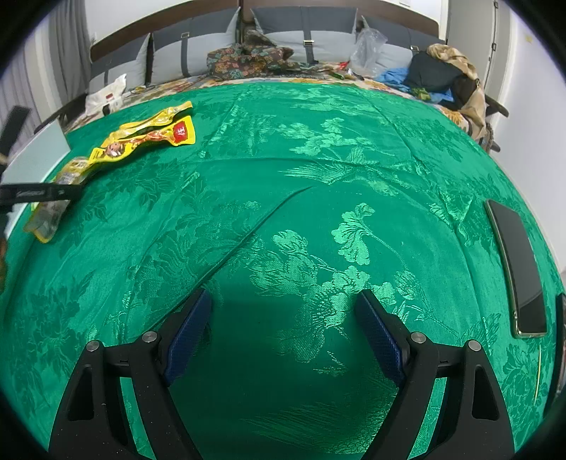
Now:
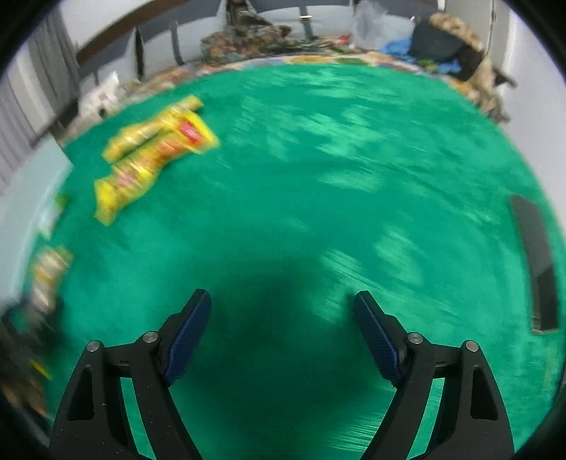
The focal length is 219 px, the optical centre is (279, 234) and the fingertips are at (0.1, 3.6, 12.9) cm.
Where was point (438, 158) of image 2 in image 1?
[411, 165]
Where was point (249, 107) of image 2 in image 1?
[237, 115]
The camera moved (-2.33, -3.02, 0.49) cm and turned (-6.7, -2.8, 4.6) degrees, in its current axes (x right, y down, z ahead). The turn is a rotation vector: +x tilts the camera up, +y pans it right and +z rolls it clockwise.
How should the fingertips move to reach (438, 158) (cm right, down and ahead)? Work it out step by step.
Match in image 1: (411, 165)
Lens distortion: too large to triangulate
Depth ≈ 18.0 cm
Right of the camera ≈ 17.1 cm
Down from the camera ≈ -8.2 cm
From the fingertips = (right, down, depth) - fingertips = (17.1, -8.2, 18.0) - (0.1, 3.6, 12.9) = (17.0, -11.8, 5.1) cm
Is that point where the fingertips would close? no
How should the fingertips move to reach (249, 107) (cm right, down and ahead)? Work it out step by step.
Match in image 1: (237, 115)
Lens distortion: significant, but it mostly cancels in the depth
With the camera's turn undone = (237, 115) rotated by (6.7, 2.8, -4.6) degrees = (234, 85)
Disparity in y = 85 - 107 = -22 px
Pixels from centre = 85 - 234 = -149 px
Depth = (focal length · move down - pixels from centre · move ahead) / disparity = (219 · (-3.02) - (-149) · 0.49) / (-22) = (-661.38 - (-73.01)) / (-22) = -588.37 / (-22) = 26.7 cm
Right of the camera ≈ -4.2 cm
Down from the camera ≈ -17.7 cm
From the fingertips = (right, down, depth) - fingertips = (-4.2, -17.7, 26.7) - (0.1, 3.6, 12.9) = (-4.3, -21.3, 13.8) cm
Is that point where the fingertips would close? no
